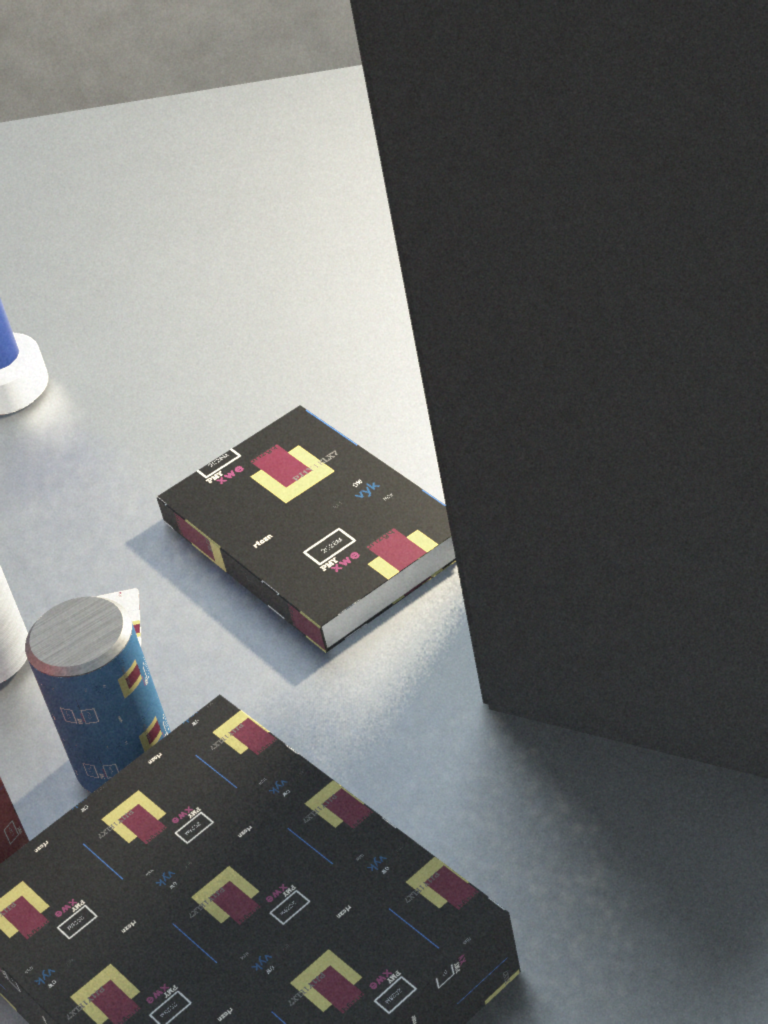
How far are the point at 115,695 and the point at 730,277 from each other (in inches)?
18.38

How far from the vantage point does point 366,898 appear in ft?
3.539

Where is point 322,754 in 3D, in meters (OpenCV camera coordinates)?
(-0.039, 0.153, 1.238)

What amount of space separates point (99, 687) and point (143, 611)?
7.73 inches

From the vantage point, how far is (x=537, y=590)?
1143mm

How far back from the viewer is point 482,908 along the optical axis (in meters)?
1.061

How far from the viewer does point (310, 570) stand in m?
1.328

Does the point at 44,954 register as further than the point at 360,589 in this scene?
No

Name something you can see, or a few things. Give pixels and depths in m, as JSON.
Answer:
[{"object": "book", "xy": [312, 526], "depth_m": 1.360}]

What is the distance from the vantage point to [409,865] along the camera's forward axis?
1.091 metres

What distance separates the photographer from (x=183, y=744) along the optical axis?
3.887ft

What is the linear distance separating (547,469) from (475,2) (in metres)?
0.282

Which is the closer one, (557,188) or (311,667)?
(557,188)

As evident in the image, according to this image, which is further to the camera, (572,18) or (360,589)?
(360,589)

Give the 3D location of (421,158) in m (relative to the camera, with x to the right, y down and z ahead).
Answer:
(0.018, -0.173, 0.960)

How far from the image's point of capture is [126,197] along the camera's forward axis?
1.763m

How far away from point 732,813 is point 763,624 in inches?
5.42

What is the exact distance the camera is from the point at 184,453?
1.481m
